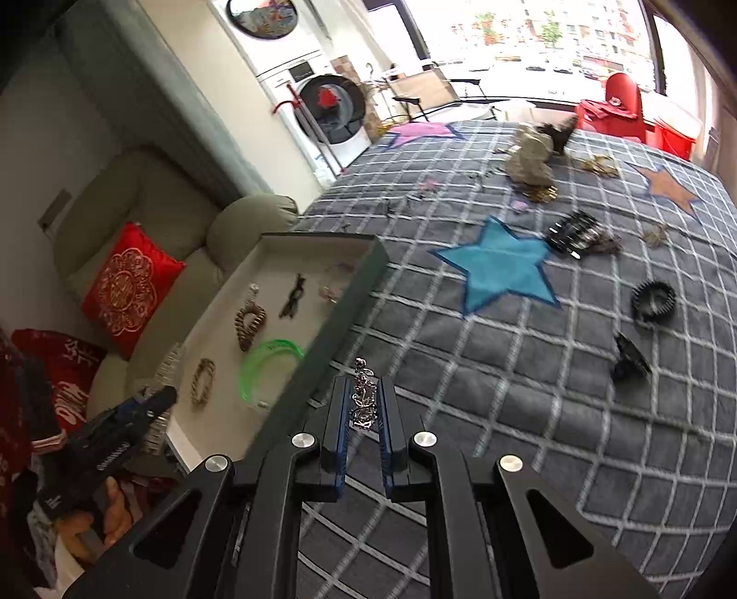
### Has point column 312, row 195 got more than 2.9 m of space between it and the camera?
no

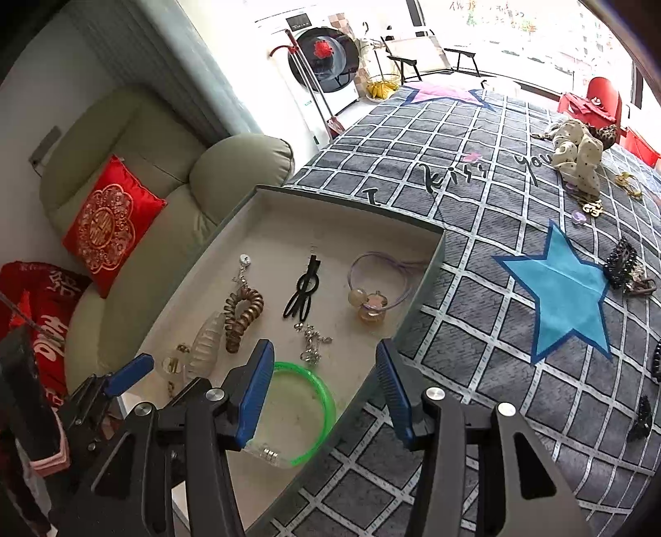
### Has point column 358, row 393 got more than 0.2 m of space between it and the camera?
no

